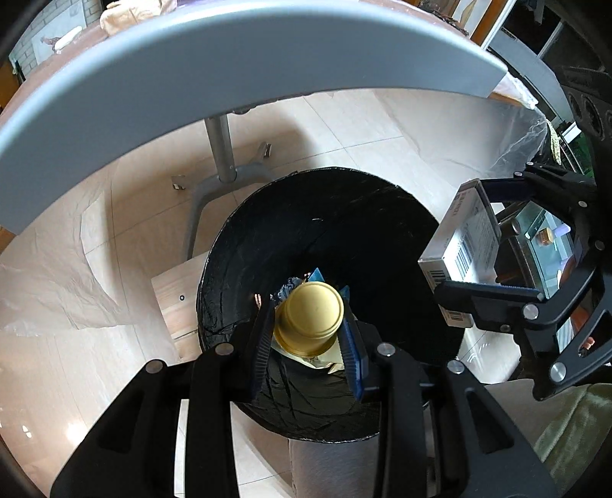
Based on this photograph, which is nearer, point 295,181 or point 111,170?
point 295,181

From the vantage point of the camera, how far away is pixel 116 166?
893 millimetres

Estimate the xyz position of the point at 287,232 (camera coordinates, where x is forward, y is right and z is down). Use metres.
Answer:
(0.241, -0.017, -0.019)

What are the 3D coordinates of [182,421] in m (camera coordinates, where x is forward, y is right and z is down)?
(0.637, -0.465, 0.654)

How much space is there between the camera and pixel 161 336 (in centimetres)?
71.7

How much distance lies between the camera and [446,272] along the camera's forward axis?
0.304ft

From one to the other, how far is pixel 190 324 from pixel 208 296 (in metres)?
0.258

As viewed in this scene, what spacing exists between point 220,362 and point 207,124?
590 mm

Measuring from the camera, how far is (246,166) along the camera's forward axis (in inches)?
30.14

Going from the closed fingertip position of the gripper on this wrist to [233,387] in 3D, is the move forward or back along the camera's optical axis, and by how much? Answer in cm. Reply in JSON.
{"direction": "back", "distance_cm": 6.8}

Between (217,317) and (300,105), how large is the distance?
132.2 centimetres

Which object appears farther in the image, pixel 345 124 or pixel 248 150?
pixel 345 124

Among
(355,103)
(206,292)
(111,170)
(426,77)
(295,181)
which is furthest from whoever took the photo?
(355,103)

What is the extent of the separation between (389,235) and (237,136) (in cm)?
103.6

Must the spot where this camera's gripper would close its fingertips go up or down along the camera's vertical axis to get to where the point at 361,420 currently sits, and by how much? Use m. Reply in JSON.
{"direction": "down", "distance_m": 0.108}

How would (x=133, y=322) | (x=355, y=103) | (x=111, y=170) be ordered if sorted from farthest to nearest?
(x=355, y=103) → (x=111, y=170) → (x=133, y=322)

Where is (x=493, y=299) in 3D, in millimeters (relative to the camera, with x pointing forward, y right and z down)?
(73, 80, 20)

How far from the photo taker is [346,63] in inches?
2.48

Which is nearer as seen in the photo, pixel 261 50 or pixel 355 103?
pixel 261 50

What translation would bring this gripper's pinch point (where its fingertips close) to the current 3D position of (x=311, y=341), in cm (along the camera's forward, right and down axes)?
(-3.5, 0.3, 0.4)

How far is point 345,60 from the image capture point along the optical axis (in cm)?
6.1

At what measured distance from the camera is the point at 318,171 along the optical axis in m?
0.198

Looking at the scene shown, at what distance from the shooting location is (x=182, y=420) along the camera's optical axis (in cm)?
63.8

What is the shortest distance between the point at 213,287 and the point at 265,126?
1122mm

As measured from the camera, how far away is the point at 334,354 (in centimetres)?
25.6

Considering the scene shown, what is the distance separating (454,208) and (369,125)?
129.5 cm

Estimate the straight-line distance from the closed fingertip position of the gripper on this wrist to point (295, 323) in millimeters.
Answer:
42
